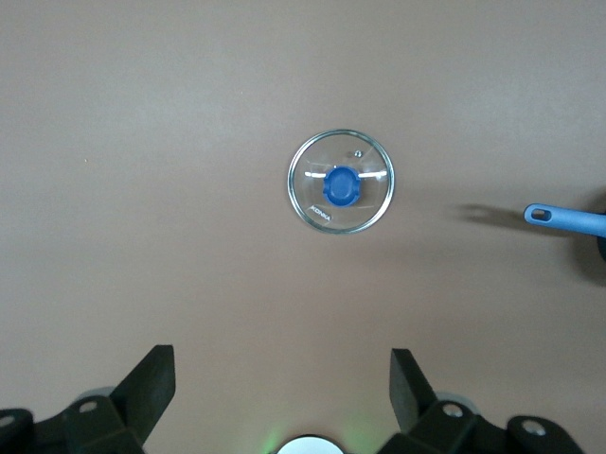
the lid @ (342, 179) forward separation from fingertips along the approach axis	39.5 cm.
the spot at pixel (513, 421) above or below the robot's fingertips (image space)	Below.
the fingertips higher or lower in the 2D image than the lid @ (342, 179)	Lower.
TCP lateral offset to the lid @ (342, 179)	6.4 cm right.
